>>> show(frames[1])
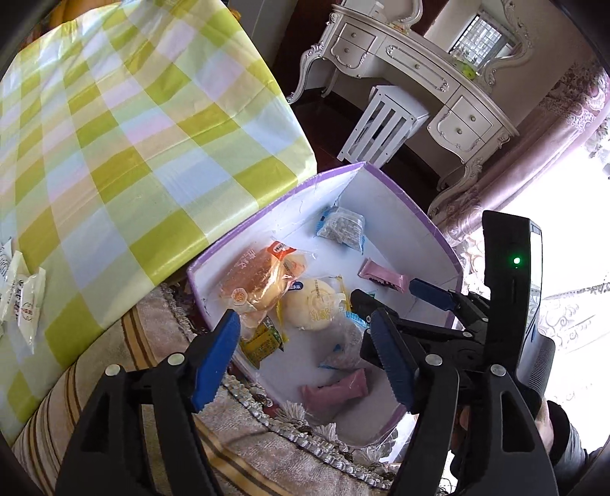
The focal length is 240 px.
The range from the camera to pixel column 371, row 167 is 33.0 centimeters.
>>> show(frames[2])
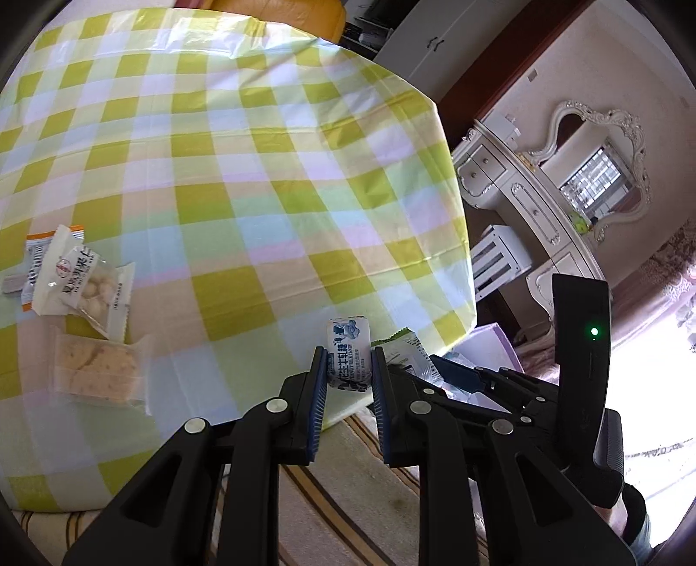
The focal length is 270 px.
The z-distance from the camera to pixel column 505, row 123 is 114.7 centimeters.
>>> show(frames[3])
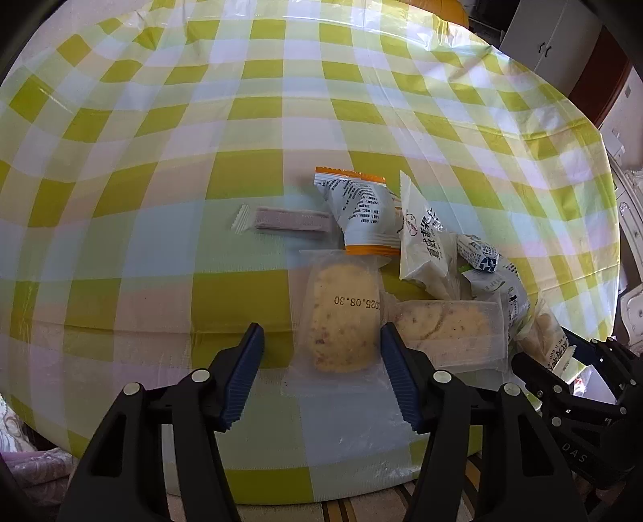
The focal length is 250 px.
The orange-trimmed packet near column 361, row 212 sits 12.4 centimeters from the camera.
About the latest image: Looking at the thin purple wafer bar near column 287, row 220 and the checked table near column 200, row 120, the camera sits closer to the thin purple wafer bar.
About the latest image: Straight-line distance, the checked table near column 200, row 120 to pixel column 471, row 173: 29.5 centimeters.
